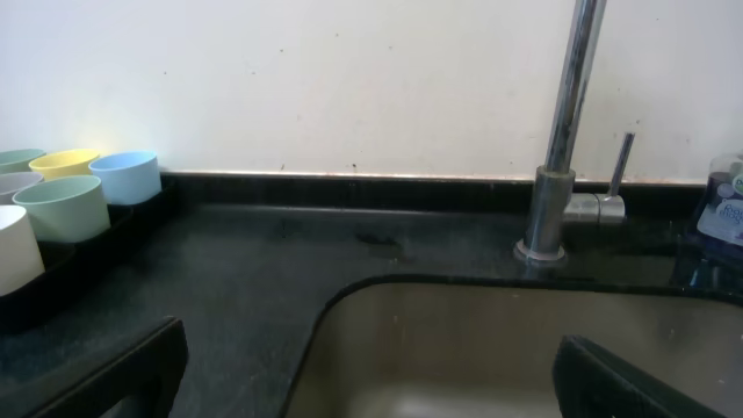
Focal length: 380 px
Question: Which is nearer the fingertip pads, the metal faucet or the white cup near [21, 265]?
[A] the metal faucet
[B] the white cup
Answer: [A] the metal faucet

Question: Is the pale green cup near [63, 202] within a radius of 790 millimetres around the gripper fingertips?
[A] No
[B] Yes
Answer: [B] Yes

